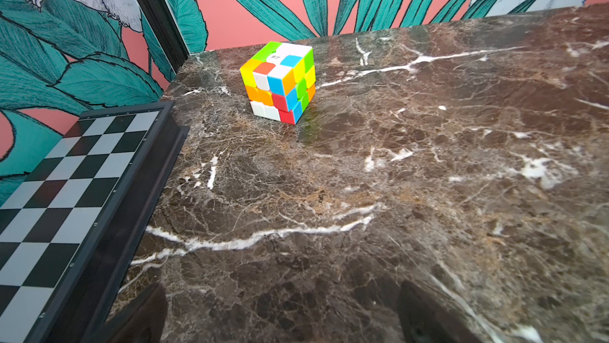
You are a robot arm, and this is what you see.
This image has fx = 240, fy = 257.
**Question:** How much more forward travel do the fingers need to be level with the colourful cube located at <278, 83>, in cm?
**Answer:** Approx. 17 centimeters

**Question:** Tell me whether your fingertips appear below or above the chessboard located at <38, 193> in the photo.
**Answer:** Below

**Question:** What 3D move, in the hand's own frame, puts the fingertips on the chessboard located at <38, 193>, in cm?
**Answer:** Left by 21 centimeters, down by 3 centimeters, forward by 11 centimeters

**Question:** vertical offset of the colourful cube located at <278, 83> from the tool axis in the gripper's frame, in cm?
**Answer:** Up by 5 centimeters

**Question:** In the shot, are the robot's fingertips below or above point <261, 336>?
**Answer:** Above

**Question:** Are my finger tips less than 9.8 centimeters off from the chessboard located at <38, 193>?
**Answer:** Nope

